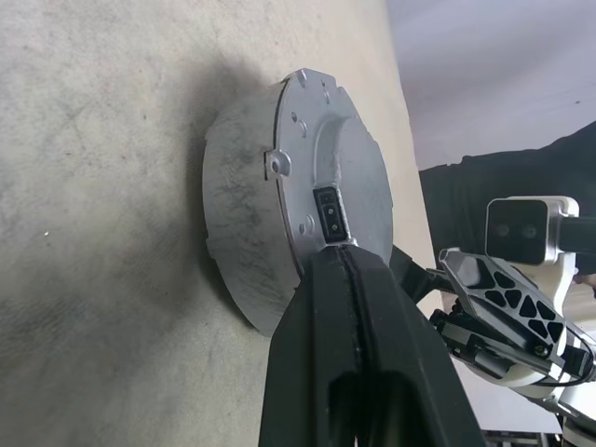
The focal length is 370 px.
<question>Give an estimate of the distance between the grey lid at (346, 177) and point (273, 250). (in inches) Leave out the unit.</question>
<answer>1.5</answer>
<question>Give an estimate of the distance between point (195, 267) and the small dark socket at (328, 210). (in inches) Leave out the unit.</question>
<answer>1.7</answer>
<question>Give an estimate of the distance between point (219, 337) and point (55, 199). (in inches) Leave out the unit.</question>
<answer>2.4</answer>
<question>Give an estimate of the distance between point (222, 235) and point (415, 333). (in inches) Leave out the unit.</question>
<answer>2.5</answer>
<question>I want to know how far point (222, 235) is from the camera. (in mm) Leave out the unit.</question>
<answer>106</answer>
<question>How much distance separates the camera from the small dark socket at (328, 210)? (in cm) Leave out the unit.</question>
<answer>10.9</answer>
